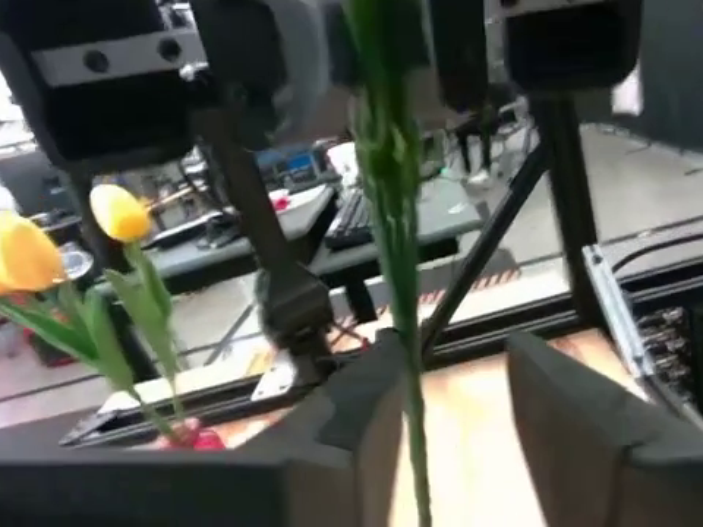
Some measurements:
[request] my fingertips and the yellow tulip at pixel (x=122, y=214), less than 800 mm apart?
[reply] yes
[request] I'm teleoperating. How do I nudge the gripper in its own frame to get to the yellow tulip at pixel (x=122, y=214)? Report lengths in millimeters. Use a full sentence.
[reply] Measured from the fingertips in the gripper's frame, the yellow tulip at pixel (x=122, y=214) lies 226 mm to the left, 26 mm down and 242 mm forward.
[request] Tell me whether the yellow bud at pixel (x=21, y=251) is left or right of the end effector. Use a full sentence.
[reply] Relative to the gripper, the yellow bud at pixel (x=21, y=251) is on the left.
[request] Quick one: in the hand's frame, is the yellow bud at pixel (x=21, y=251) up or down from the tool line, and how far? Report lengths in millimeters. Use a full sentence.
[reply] For the arm to point straight at the yellow bud at pixel (x=21, y=251), its up/down shift in the gripper frame is 28 mm down.
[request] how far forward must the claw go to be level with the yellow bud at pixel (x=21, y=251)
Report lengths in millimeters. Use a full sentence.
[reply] In the pointing direction, the distance still to close between the jaws and the yellow bud at pixel (x=21, y=251) is 161 mm.
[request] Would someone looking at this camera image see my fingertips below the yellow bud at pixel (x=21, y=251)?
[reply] Yes.
